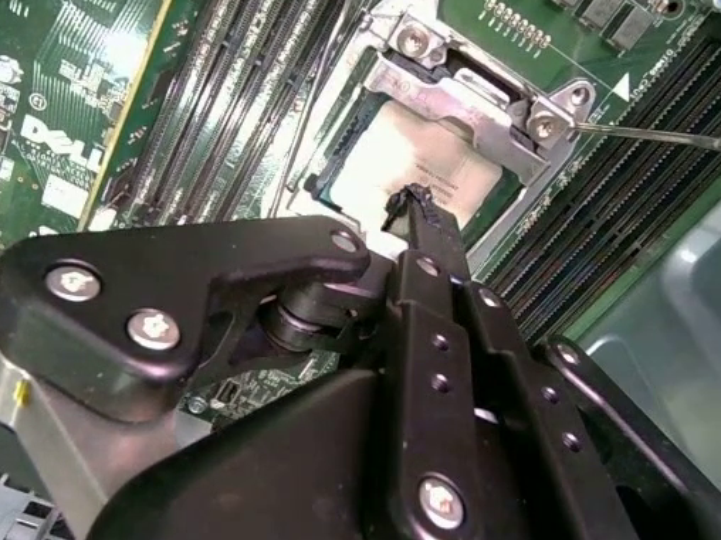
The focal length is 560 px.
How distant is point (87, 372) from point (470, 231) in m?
0.137

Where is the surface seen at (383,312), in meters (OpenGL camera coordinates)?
(0.005, -0.008, -0.111)

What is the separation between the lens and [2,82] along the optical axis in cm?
17.2

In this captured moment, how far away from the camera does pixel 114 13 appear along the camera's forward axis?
0.525ft

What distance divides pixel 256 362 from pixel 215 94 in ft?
0.313

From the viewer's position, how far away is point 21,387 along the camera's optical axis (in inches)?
2.94

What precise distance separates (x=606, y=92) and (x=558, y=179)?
0.030 metres

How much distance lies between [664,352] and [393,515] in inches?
5.94

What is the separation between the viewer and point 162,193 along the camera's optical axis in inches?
7.26

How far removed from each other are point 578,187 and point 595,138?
0.053 ft

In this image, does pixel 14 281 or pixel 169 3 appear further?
pixel 169 3

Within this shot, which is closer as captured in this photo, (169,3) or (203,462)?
(203,462)

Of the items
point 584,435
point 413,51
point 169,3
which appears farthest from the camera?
point 413,51

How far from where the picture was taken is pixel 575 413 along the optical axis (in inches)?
3.77

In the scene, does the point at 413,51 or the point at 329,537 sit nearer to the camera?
the point at 329,537

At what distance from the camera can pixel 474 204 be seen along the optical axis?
179mm

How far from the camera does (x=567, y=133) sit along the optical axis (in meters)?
0.170

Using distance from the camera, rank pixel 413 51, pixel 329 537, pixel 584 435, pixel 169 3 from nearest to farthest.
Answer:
pixel 329 537, pixel 584 435, pixel 169 3, pixel 413 51

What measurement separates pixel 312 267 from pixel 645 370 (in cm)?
13.2

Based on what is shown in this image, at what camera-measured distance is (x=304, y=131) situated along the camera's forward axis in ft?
0.571

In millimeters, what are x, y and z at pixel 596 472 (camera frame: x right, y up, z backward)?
(35, -30, -82)

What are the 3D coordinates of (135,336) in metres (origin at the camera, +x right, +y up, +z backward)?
(-0.028, -0.008, -0.072)

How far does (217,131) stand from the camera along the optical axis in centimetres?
17.5
